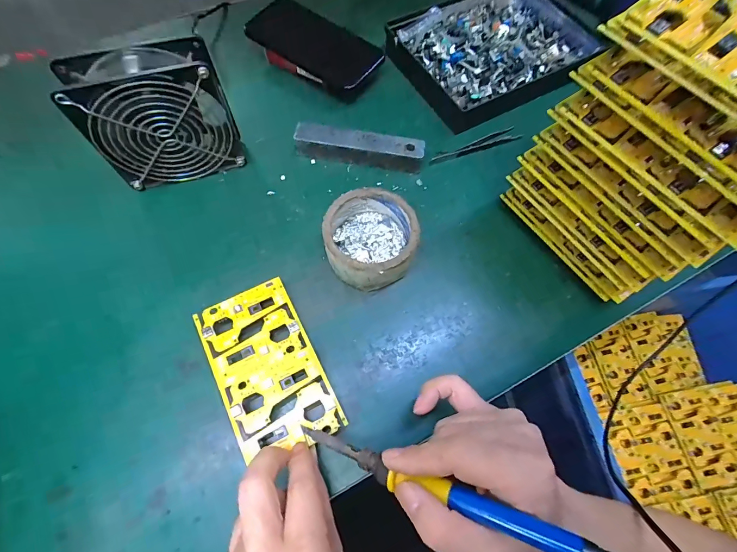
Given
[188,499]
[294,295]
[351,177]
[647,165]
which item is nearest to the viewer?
[647,165]

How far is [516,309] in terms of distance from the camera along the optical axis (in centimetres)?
34.7

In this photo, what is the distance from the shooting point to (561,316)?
347 millimetres

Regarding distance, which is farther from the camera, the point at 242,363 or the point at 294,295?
the point at 294,295

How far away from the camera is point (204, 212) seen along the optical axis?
0.371m

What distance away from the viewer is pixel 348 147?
0.382 meters

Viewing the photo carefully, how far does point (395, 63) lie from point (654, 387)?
697mm

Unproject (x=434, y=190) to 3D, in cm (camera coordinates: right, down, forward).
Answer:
(7.2, -9.2, 39.0)

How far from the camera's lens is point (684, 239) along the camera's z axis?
24.6cm

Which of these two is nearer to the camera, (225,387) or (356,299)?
(225,387)

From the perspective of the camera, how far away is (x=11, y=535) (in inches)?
10.12

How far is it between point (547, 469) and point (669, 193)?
18.9cm

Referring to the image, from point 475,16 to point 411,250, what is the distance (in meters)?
0.369

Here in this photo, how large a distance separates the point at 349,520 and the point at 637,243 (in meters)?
0.333

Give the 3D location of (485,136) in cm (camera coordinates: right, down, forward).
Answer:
(13.5, -16.3, 41.8)

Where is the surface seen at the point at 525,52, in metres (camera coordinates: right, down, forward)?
(0.191, -0.271, 0.437)

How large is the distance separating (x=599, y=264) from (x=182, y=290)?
14.90 inches

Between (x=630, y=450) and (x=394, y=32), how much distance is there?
714mm

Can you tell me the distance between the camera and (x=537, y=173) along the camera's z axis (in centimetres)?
31.2

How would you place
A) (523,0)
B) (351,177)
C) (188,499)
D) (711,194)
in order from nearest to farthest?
1. (711,194)
2. (188,499)
3. (351,177)
4. (523,0)

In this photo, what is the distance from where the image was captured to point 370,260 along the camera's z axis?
0.347m

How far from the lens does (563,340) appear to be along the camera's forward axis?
1.111 ft

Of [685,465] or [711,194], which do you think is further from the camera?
[685,465]
